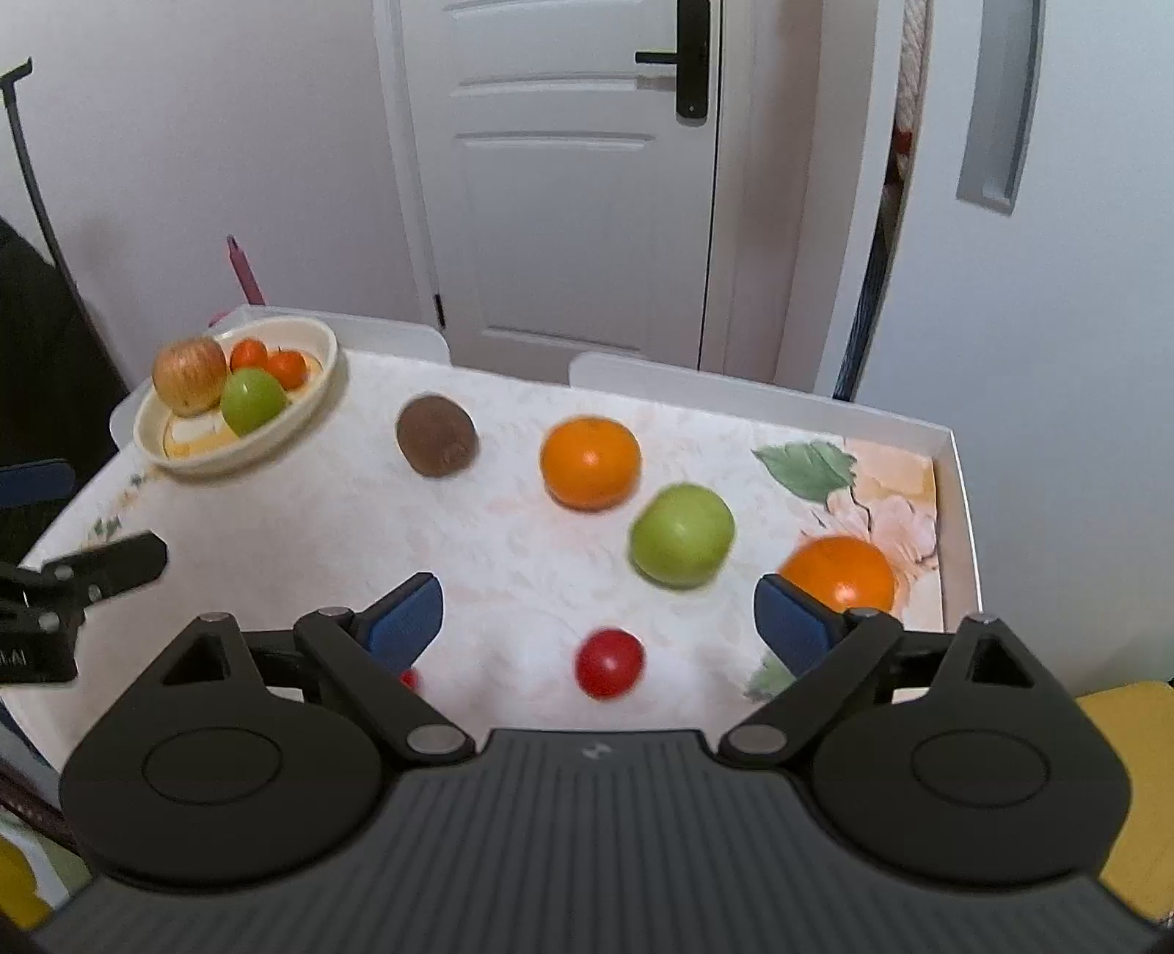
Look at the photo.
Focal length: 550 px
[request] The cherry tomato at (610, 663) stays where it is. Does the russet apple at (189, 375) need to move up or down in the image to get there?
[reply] Down
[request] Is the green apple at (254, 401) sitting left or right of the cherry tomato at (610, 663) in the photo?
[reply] Left
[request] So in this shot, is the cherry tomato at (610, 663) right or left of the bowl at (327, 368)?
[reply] Right
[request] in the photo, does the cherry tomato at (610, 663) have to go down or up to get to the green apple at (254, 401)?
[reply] Up
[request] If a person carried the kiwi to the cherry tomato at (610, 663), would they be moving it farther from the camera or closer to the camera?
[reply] Closer
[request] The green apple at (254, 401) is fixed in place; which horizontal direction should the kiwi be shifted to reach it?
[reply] Left
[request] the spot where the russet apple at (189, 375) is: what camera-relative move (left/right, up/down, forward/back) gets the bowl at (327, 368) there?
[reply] Left 5.0 inches / down 0.1 inches / back 1.1 inches
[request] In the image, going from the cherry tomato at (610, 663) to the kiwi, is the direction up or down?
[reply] Up
